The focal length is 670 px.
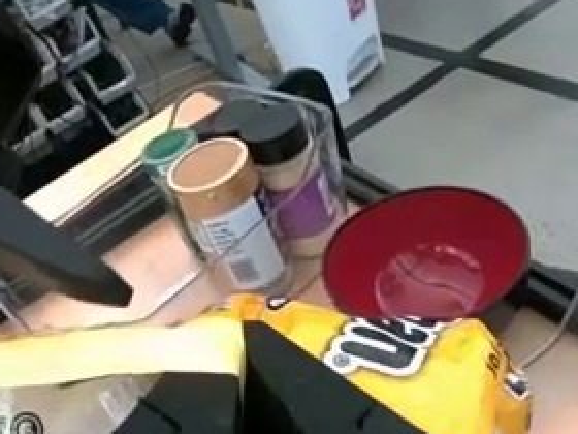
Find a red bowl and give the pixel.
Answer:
(428, 255)

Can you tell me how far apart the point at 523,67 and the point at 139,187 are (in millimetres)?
1775

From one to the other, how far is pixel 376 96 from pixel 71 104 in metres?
1.019

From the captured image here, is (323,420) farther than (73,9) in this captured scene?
No

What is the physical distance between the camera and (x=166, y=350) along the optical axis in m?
0.090

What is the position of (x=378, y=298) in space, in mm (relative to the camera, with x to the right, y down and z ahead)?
(52, 50, 420)

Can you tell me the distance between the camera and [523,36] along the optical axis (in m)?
2.289

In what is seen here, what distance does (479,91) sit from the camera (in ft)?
6.976

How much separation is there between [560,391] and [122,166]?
471 millimetres

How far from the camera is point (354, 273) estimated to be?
0.422 metres

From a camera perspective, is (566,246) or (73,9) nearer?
(566,246)

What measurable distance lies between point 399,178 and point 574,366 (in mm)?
1548

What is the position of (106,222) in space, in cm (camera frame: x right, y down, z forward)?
(-17.4, 0.5, 61.3)

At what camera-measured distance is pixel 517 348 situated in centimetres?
41.3

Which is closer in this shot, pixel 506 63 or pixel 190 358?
pixel 190 358

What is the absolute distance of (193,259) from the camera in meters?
0.558

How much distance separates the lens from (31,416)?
0.092m

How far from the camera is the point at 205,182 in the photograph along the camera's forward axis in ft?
1.482
